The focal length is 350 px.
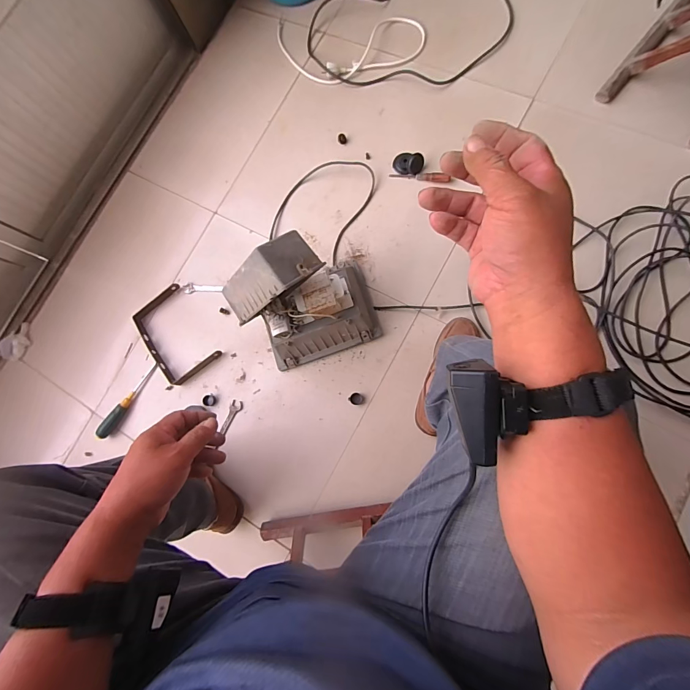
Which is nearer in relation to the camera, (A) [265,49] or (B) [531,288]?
(B) [531,288]

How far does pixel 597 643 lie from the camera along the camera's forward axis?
0.199m

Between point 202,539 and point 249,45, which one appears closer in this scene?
point 202,539

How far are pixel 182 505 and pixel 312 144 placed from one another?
2.838 feet

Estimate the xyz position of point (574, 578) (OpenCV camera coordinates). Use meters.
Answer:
(0.141, 0.143, 0.213)

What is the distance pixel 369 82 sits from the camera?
88.2 centimetres

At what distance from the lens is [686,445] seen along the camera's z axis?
0.660m

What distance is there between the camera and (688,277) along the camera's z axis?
0.708 meters

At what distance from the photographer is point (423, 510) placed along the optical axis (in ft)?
1.115

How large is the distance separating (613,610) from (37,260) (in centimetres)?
128.3

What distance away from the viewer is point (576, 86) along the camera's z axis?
80.9 centimetres

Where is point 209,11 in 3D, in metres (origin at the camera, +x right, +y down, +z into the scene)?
(-0.357, -0.879, 0.918)

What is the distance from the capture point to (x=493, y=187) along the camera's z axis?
9.01 inches

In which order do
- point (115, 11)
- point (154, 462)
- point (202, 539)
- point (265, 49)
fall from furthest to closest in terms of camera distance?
point (265, 49), point (115, 11), point (202, 539), point (154, 462)

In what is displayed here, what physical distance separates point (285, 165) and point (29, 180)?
2.003ft

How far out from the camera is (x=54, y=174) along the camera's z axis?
0.879 m

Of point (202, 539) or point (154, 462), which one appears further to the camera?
point (202, 539)

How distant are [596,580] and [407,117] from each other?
96.1cm

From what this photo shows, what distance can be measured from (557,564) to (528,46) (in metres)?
1.102

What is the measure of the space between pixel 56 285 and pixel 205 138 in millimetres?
565

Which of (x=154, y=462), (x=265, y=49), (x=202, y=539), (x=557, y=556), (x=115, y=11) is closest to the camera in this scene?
(x=557, y=556)

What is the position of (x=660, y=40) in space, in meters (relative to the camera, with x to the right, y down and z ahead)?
(0.711, -0.685, 0.783)

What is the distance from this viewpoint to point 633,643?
18.9cm
